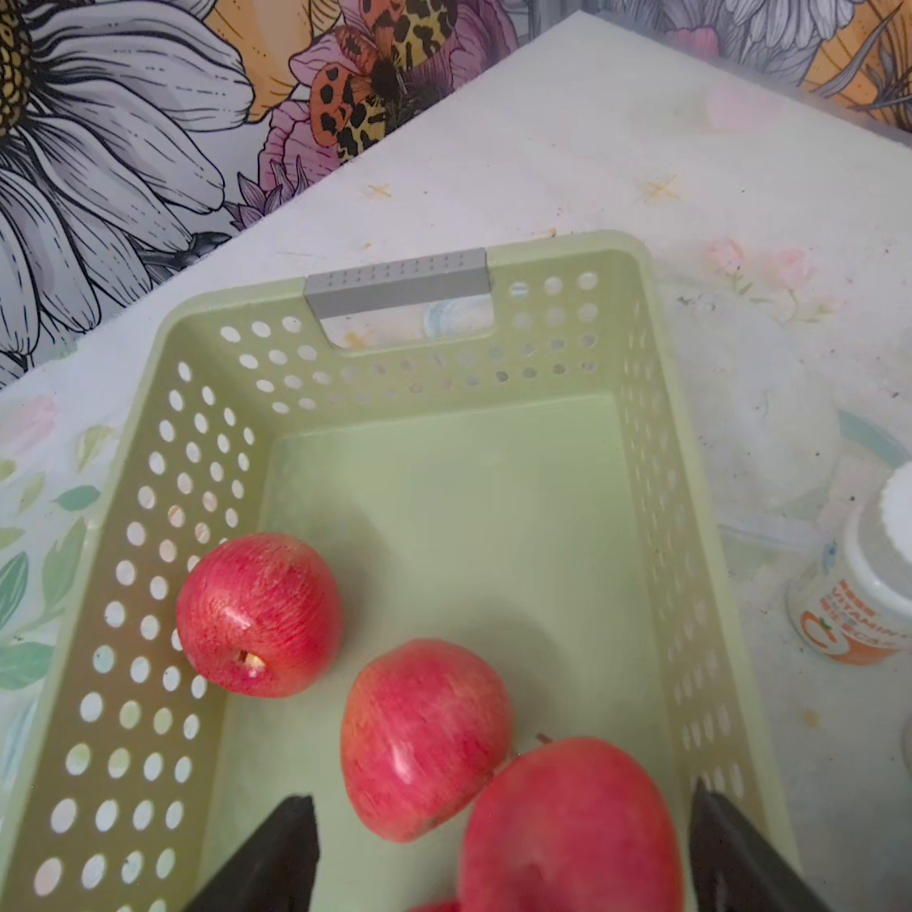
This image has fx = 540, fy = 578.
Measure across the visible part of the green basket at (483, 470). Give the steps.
Physical size ≈ 21.1 cm
Opposite edges: (46, 686), (713, 527)
Size in the image = sqrt((713 - 46)^2 + (686 - 527)^2) = 686 px
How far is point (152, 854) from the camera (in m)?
0.192
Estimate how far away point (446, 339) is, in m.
0.255
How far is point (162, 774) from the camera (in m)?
0.201
